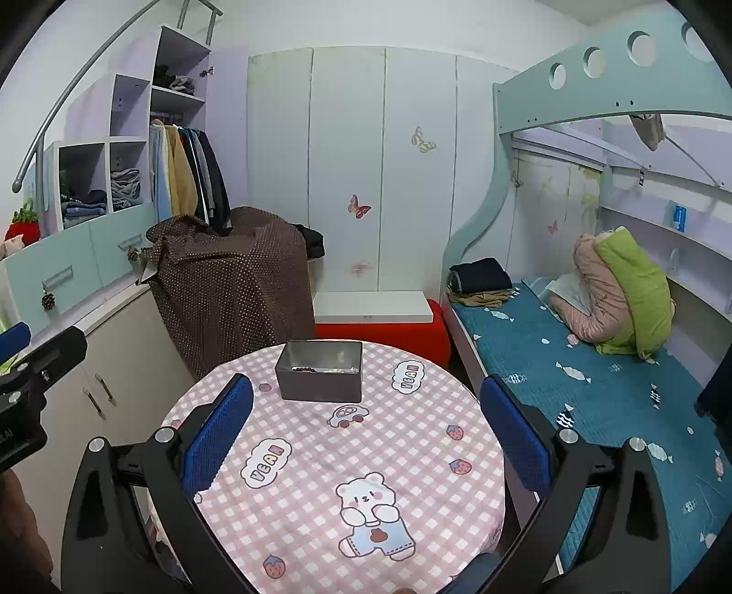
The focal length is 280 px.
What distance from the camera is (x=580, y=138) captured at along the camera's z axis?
0.907m

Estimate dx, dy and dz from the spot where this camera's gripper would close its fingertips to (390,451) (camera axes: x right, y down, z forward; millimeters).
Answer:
(34, 188, 239)

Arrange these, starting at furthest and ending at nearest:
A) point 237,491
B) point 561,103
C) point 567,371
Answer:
point 567,371
point 561,103
point 237,491

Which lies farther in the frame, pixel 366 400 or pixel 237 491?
pixel 366 400

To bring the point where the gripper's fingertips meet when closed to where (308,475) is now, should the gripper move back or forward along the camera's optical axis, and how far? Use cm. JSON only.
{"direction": "forward", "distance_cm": 19.8}

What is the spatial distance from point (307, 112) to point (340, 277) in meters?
0.973

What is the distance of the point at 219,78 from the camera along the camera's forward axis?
1.058 m

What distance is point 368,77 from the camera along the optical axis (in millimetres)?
1173

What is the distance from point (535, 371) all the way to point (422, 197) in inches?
41.16

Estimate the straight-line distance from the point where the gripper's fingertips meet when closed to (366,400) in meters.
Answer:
0.367

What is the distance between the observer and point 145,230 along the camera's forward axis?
0.862m

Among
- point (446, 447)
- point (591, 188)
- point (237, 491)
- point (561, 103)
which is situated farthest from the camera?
point (591, 188)

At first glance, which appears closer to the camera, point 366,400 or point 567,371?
point 366,400

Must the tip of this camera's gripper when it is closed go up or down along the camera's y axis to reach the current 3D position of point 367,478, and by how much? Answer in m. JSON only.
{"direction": "down", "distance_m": 0.208}

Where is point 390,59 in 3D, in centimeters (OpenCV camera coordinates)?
(13.3, -129.0, 111.9)

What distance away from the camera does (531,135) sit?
3.996 ft

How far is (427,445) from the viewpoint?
37.4cm

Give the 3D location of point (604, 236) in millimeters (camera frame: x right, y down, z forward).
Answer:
(1151, -295, 979)

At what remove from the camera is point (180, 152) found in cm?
93.5

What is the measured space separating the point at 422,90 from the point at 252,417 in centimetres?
160.9

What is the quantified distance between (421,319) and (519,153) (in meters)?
1.133

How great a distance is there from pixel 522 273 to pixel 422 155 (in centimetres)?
95.7

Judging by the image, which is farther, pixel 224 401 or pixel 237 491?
pixel 237 491

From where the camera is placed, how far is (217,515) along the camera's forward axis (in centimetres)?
24.5

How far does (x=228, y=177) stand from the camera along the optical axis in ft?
4.352

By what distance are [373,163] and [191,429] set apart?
152.1cm

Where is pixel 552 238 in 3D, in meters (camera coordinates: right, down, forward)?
(1.195, -0.379, 1.498)
